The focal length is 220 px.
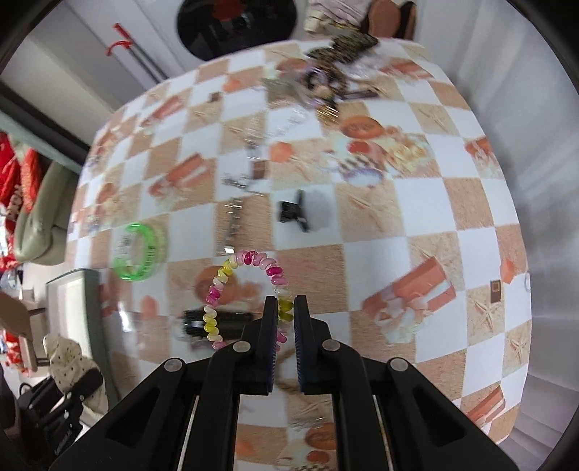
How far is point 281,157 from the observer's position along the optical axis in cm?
23.9

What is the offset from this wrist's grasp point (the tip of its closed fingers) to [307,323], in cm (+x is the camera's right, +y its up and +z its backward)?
(0.9, 0.4, 3.8)

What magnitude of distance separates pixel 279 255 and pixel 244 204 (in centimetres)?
6.9

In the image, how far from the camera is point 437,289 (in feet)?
0.590

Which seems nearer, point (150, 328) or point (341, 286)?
point (341, 286)

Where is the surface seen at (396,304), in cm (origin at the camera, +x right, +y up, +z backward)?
(10.6, -5.5, -18.6)

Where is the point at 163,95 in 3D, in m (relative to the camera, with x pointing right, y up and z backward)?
(-0.240, 0.303, -0.319)

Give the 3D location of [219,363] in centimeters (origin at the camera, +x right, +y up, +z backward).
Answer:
(-2.1, -3.7, -6.3)

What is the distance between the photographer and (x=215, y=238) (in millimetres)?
234

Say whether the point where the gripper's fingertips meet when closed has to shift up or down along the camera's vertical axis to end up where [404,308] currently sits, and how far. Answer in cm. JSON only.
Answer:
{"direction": "down", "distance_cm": 2.2}

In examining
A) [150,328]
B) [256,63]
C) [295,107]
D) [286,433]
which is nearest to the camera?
[286,433]

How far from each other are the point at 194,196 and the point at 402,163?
0.248 meters

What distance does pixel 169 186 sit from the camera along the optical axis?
10.37 inches

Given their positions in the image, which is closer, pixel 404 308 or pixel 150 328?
pixel 404 308

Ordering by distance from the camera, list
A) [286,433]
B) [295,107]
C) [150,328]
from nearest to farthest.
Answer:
[286,433]
[150,328]
[295,107]

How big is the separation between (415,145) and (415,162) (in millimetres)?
26

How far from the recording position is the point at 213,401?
0.046 m

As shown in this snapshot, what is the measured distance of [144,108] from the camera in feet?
1.064

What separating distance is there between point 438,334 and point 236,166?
0.949 ft

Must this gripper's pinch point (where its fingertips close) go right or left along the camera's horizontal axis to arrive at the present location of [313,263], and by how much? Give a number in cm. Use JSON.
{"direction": "right", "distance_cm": 2.7}

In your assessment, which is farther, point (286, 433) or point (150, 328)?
point (150, 328)

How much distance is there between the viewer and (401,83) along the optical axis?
0.767 ft

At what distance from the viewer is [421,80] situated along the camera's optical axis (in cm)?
22.9

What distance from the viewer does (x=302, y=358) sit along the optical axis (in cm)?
7.0

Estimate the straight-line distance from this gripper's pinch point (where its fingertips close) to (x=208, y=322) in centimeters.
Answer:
5.7

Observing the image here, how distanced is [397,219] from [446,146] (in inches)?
5.25

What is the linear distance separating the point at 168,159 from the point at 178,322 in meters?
0.226
